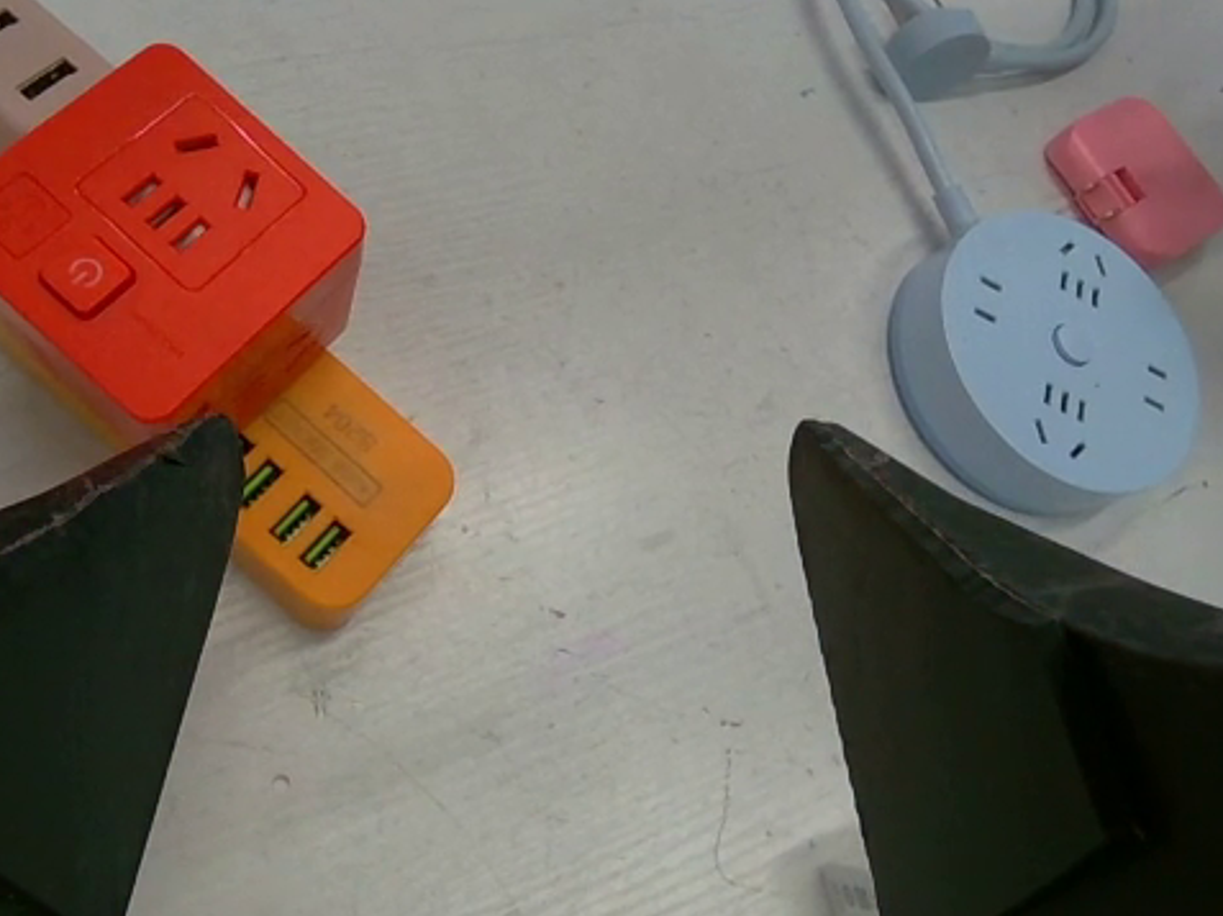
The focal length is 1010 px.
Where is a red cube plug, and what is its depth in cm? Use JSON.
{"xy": [152, 237], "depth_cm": 18.9}
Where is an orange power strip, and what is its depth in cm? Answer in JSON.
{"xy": [347, 481], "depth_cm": 24.3}
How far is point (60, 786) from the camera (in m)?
0.098
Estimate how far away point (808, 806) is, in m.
0.274
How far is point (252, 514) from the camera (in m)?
0.234
